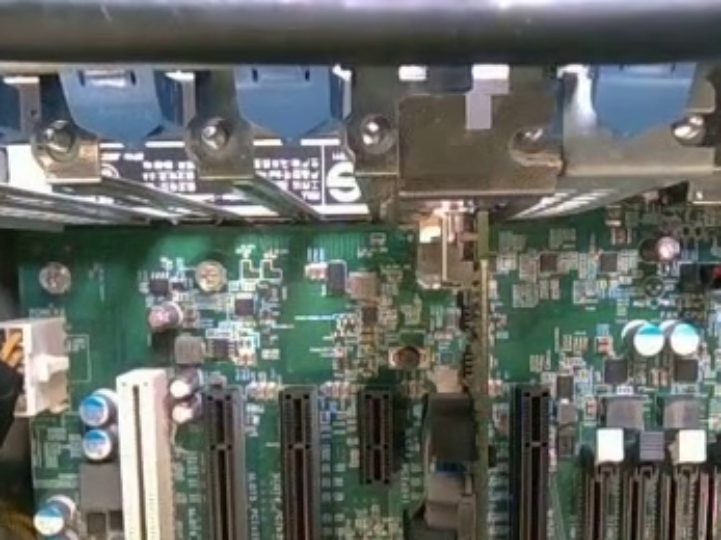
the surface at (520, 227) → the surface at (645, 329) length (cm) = 4.2
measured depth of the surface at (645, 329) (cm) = 20.9
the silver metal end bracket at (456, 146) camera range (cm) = 10.8
